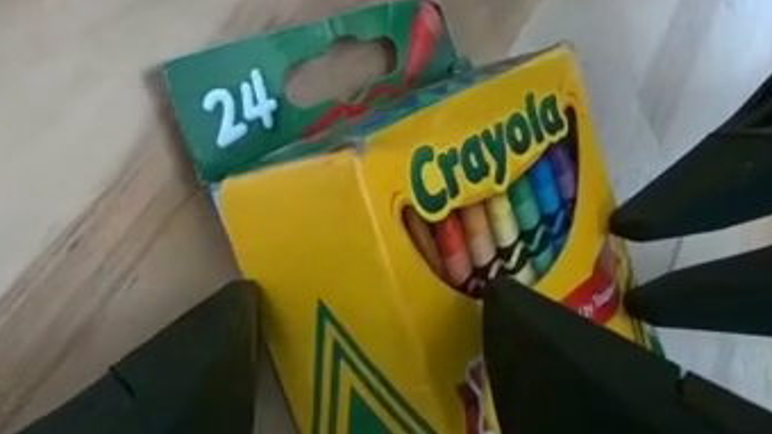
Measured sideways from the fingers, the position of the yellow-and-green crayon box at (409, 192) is 0.3 centimetres to the right.
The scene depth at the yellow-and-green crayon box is 9.8 centimetres.
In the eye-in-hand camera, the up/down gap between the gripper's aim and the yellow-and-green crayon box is 2.0 centimetres up.
